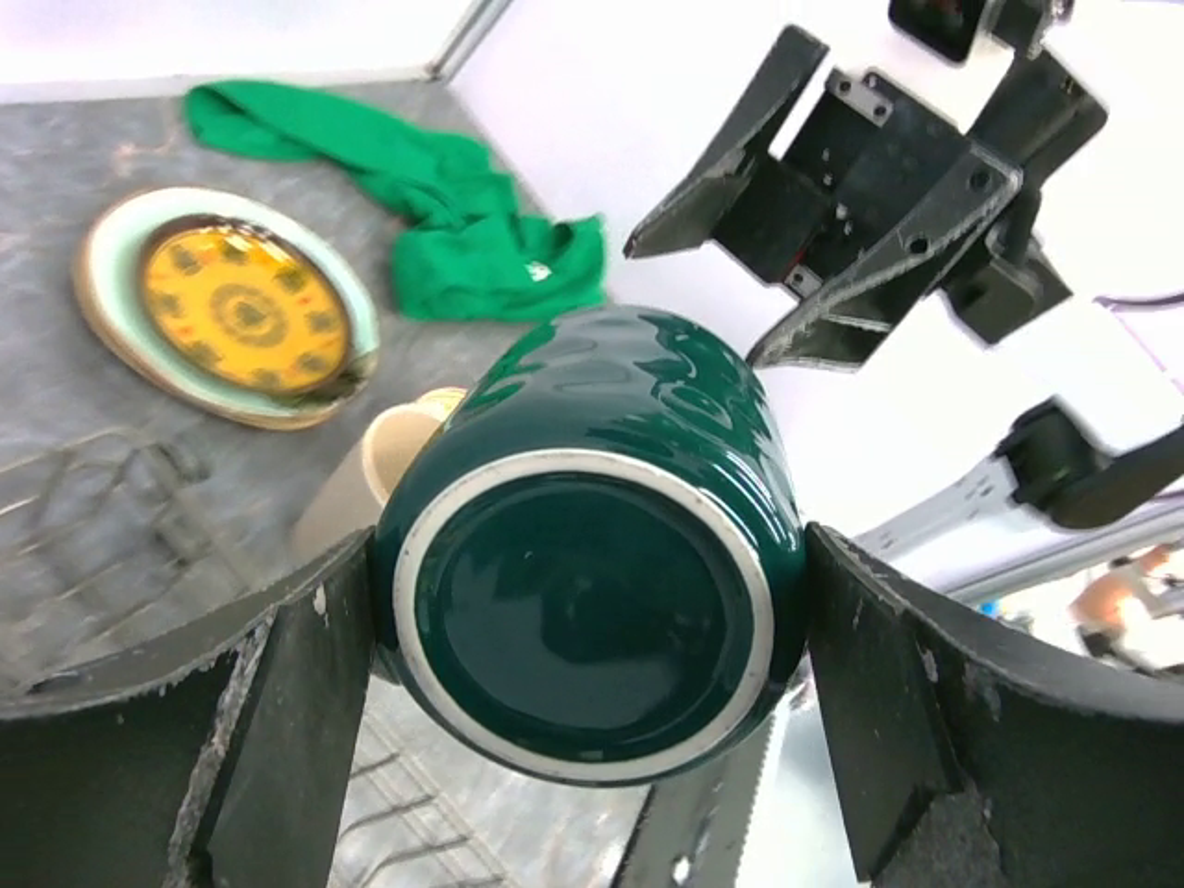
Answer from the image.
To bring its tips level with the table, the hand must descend 14 in.
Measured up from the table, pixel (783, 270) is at 14 in.
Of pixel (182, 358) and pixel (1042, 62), pixel (1042, 62) is higher.
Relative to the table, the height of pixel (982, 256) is 17 in.
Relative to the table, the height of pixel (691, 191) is 14 in.
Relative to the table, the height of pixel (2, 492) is 0 in.
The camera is 18 in above the table.
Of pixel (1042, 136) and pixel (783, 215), pixel (783, 215) is lower.
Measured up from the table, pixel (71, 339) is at 0 in.
